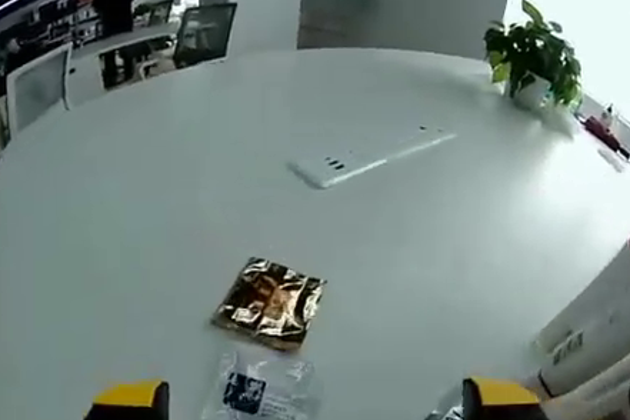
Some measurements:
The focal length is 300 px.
(1) To correct an aim that landed on the gold sachet at (272, 302) when the potted plant was the target, which way in the image should it move, right or left?
Solution: right
(2) Would the potted plant need a longer hook than the gold sachet at (272, 302) to pull it in to the camera?
Solution: yes
(3) To approach the potted plant from the side away from the gold sachet at (272, 302), do I come in from the left or right, in the camera view?
Solution: right
(4) First claim: the potted plant is closer to the camera than the gold sachet at (272, 302). Second claim: the gold sachet at (272, 302) is closer to the camera than the potted plant. Which should be accepted, the second claim or the first claim?
Solution: the second claim
